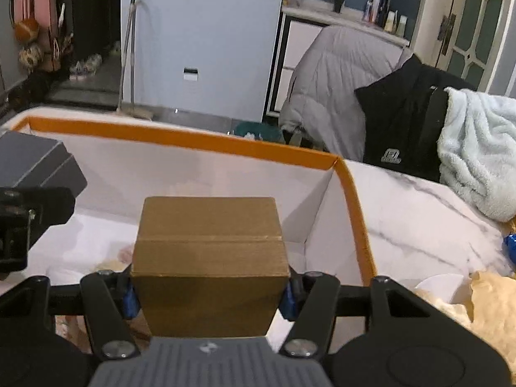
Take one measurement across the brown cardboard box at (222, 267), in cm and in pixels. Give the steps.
Real size ≈ 5.3 cm
Edge pixels: (131, 266), (288, 268)
Size in the image = √((288 − 131)² + (268 − 266)²) = 157 px
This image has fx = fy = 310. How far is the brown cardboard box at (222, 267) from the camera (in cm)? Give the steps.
Distance = focal length × real size / size in the image = 310 × 5.3 / 157 = 10.5 cm
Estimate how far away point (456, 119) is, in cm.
44.1
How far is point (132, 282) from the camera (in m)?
0.10
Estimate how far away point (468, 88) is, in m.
0.48
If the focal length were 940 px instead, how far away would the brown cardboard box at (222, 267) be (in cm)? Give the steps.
Distance = focal length × real size / size in the image = 940 × 5.3 / 157 = 31.7 cm
